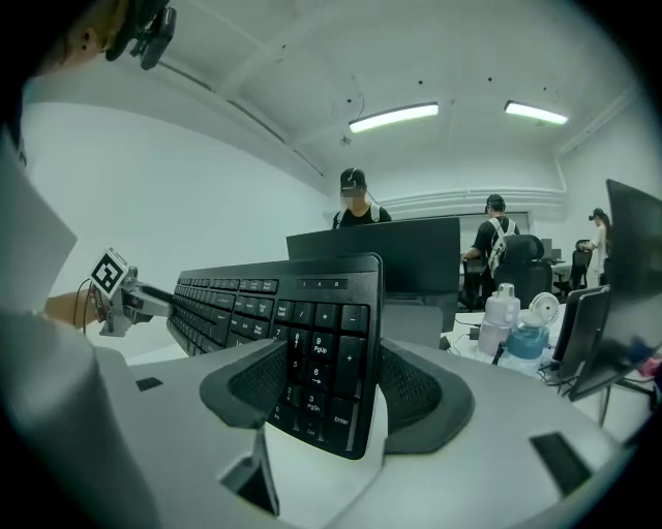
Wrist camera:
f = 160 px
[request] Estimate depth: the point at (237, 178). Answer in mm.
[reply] The point at (237, 178) sits about 1462 mm away.
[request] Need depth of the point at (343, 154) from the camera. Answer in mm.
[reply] Depth: 2966 mm.
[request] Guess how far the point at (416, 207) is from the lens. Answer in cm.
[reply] 278.3 cm or so.
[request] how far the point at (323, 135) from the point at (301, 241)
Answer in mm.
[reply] Estimated: 2716 mm.
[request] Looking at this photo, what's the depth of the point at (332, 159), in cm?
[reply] Its depth is about 313.7 cm.
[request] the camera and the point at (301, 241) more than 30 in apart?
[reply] no
